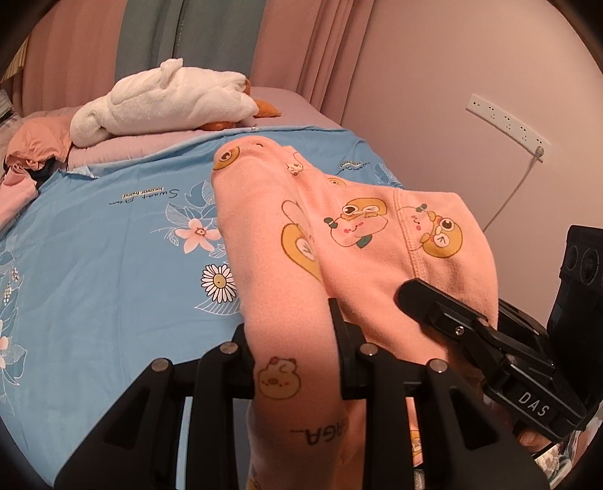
1. Next, the distance between point (257,254) and the peach garment at (339,241). I need it in centimetres.
5.9
2. If I'm looking through this camera, how far away is the peach garment at (339,241)? I need it in centimetres.
13.3
3. I want to know how far point (408,166) is from the camera. I need it in centimetres.
110.1
4. Say how much deeper point (483,189) sits than point (257,254). I need it in centimetres.
62.4
5. How much further away from here is point (204,109) than point (133,335)? I need it in centimetres.
29.5
6. Work out how far point (151,360) is from the camera's viewpoint. I need it in centimetres.
20.3
